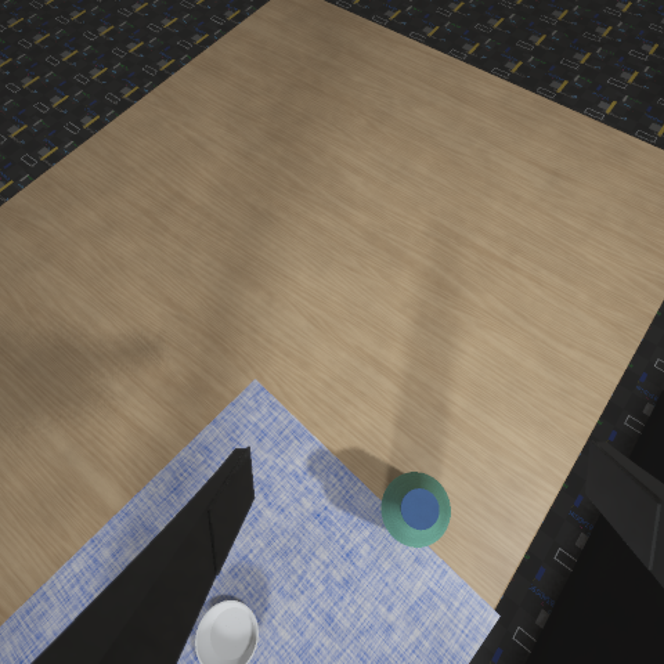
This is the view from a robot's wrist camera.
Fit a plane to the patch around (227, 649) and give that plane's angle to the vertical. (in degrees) 90
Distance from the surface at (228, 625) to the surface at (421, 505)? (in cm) 28.4
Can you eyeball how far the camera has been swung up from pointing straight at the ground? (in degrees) 24
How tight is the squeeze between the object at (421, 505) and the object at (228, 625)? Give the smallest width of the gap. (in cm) 16.3
